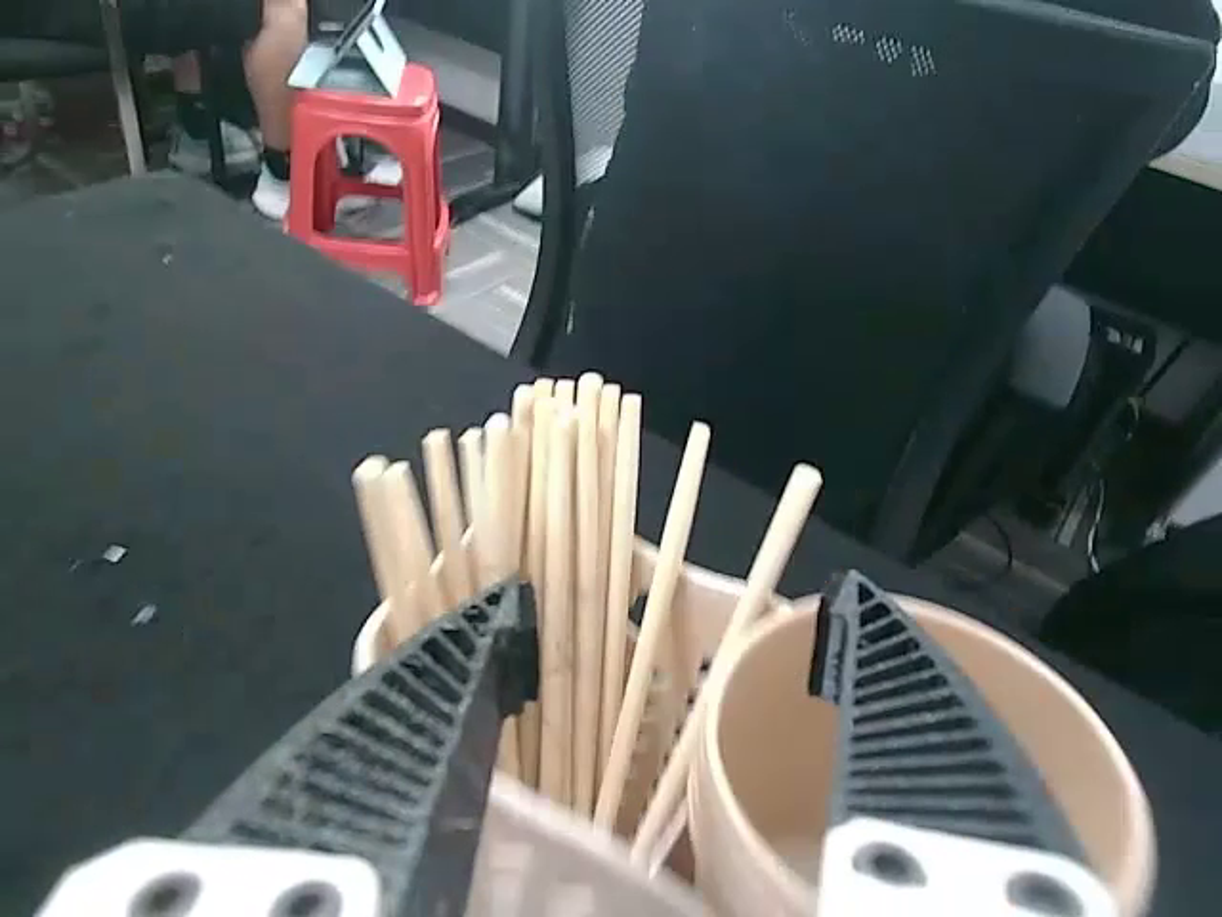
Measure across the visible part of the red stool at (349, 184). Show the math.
Physical span ≈ 23.4 cm
Edge pixels: (291, 184), (440, 184)
Apparent span = 440 - 291 = 149 px
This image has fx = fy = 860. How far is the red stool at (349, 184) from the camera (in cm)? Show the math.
Distance from the camera = focal length * physical span / apparent span = 860 * 23.4 / 149 = 135.1 cm
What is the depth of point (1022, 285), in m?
0.554
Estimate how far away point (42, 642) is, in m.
0.318
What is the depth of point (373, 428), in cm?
42.3
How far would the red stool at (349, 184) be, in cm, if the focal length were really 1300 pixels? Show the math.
Distance from the camera = focal length * physical span / apparent span = 1300 * 23.4 / 149 = 204.2 cm
